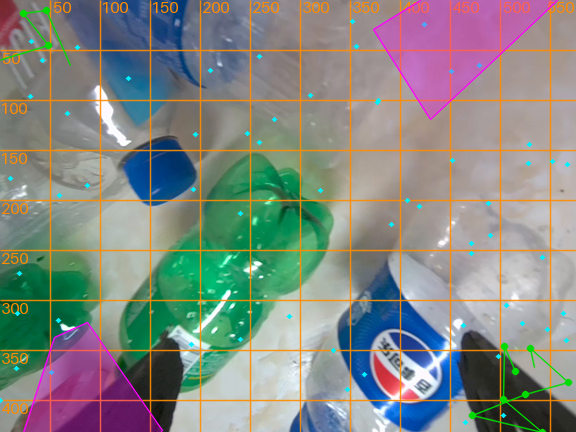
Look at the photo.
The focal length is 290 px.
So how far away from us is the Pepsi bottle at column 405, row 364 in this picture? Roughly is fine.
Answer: 11 cm
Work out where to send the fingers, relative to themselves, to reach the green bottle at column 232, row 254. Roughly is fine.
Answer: 3 cm left, then 1 cm up, then 3 cm forward
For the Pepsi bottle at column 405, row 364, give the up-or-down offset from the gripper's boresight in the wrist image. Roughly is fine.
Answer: 2 cm down
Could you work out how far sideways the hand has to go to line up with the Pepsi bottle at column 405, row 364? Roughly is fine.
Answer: 3 cm right
